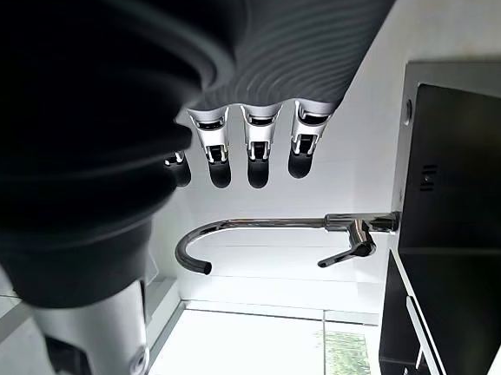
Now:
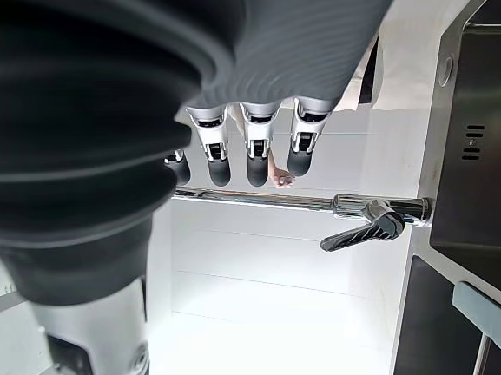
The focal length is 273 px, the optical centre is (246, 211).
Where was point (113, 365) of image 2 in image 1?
on the gripper
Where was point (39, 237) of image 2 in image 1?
on the gripper
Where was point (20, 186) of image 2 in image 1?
on the gripper
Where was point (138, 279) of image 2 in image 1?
on the gripper
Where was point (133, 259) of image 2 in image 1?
on the gripper
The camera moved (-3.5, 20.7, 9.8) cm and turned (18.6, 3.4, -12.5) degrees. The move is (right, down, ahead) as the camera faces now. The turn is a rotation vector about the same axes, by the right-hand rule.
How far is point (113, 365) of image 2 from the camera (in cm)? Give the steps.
In image 1: it moves with the camera, so can't triangulate
Estimated depth ~ 6.7 cm
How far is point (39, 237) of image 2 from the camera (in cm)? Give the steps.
In image 1: it moves with the camera, so can't triangulate
Estimated depth ~ 4.9 cm
